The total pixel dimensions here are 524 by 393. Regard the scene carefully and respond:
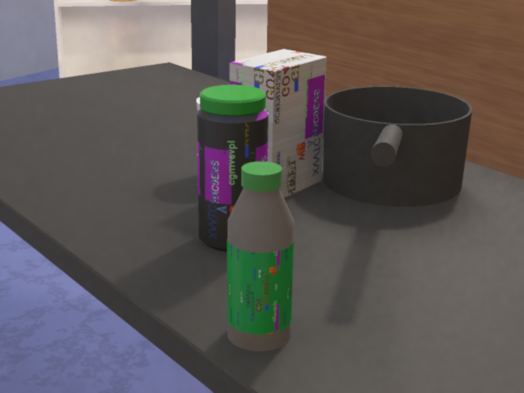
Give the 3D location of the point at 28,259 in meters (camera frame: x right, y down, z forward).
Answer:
(-0.654, 0.178, 2.355)

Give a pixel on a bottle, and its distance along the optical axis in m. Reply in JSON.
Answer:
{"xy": [260, 261], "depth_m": 0.623}

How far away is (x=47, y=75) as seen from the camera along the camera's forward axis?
4.392 meters

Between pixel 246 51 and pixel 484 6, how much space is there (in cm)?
166.7

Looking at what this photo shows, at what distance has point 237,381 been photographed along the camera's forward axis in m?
0.616

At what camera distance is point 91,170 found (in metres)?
1.028

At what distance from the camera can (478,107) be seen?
1.356 metres

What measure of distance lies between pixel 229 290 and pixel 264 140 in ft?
0.621

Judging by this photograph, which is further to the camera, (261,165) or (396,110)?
(396,110)

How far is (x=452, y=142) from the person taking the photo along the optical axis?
92.3cm

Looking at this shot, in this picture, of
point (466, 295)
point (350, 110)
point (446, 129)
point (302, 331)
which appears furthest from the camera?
point (350, 110)

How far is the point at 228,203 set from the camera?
79.3 cm

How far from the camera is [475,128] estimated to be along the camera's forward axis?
1370mm

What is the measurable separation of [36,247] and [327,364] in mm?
382

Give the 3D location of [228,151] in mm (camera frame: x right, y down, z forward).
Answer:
(-31, -42, 774)

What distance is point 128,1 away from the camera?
262.8cm

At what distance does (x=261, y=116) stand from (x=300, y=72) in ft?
0.517

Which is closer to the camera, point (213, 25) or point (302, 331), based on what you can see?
point (302, 331)
